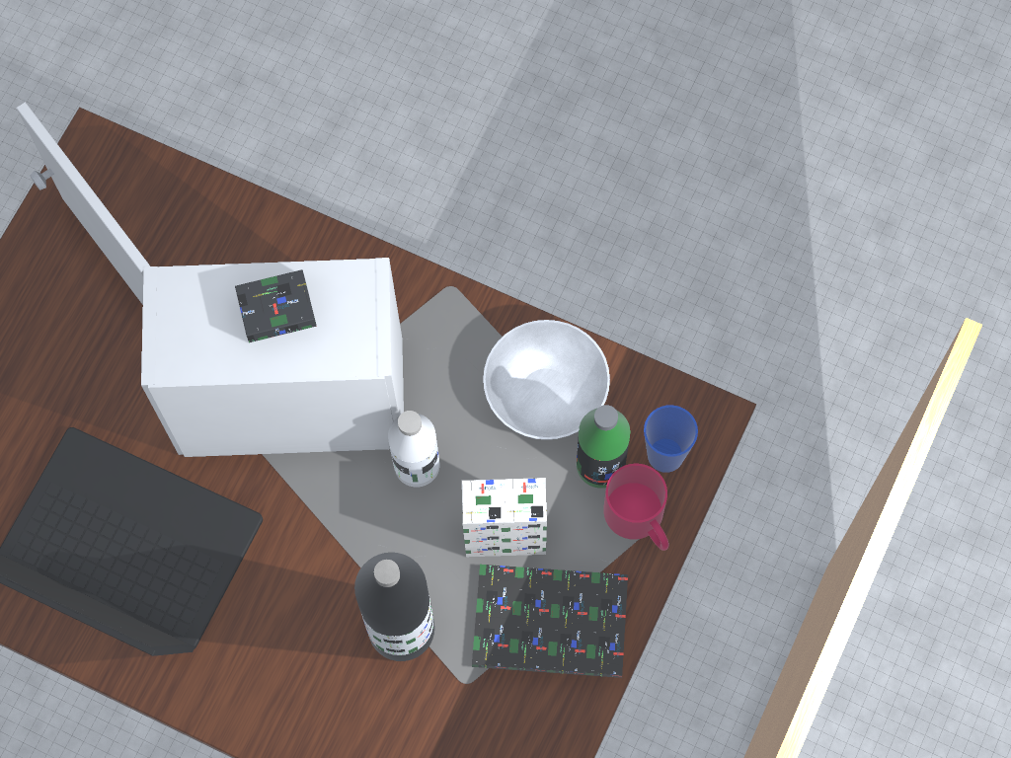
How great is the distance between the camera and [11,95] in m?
3.722

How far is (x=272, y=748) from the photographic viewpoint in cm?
270.6

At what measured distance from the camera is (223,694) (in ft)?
8.957

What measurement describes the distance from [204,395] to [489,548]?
1.423 ft

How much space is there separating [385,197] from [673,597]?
0.866 m

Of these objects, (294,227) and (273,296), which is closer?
(273,296)

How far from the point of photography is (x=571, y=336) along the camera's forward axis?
2843 mm

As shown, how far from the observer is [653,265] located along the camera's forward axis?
11.815 ft

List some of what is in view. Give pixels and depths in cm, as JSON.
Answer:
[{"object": "box", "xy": [505, 516], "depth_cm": 262.8}, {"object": "bottle", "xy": [601, 445], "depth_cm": 266.3}]

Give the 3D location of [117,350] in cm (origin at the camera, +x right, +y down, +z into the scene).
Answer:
(-53.8, -3.9, 289.0)

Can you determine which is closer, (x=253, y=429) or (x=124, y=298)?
(x=253, y=429)

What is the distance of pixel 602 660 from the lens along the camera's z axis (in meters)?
2.720

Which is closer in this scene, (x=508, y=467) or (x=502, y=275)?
(x=508, y=467)

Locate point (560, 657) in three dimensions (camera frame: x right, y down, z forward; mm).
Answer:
(72, 364, 2722)

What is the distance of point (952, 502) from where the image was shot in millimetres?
3456

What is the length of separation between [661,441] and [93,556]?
78.0 centimetres

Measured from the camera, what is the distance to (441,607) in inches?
108.79

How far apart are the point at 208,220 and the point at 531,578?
69.6 centimetres
